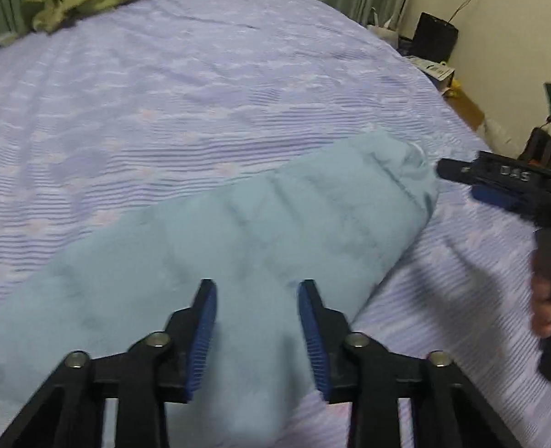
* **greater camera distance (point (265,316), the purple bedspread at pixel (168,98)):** The purple bedspread at pixel (168,98)
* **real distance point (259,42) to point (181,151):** 35.5 cm
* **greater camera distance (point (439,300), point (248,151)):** Point (248,151)
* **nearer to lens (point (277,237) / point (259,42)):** Point (277,237)
